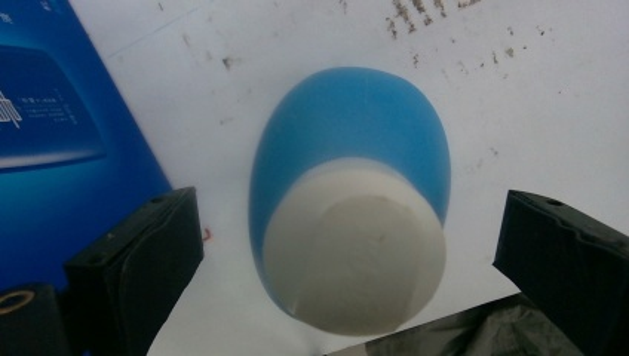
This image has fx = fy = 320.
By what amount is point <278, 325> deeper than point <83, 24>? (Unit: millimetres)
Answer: 55mm.
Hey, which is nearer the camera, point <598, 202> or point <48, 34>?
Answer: Point <48, 34>.
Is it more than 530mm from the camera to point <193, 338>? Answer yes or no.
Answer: No.
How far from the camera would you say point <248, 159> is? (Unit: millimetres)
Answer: 246mm.
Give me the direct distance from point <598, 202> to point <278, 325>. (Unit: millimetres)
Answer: 272mm.
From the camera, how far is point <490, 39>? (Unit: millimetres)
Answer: 215mm.
